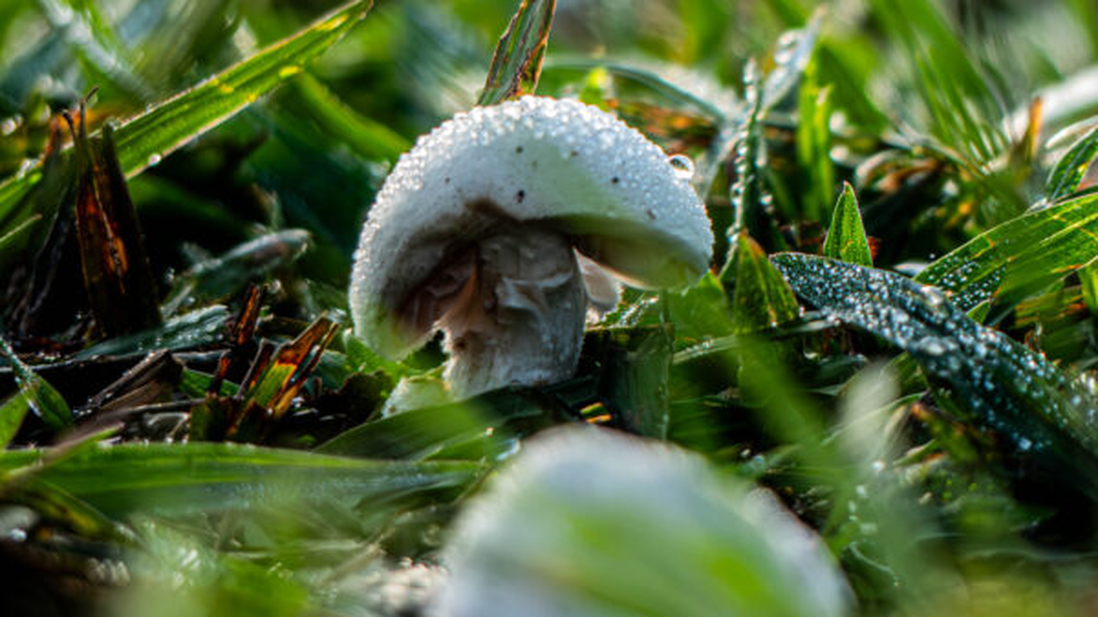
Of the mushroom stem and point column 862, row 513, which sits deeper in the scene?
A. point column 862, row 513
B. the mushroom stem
B

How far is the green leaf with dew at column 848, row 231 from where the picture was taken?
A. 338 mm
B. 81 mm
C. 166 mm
C

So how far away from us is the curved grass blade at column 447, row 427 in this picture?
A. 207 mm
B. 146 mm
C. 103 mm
B

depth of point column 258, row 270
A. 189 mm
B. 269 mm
A

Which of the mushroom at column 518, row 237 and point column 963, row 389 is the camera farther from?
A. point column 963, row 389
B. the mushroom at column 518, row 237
B

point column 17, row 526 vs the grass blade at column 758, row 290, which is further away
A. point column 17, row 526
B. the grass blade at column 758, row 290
B

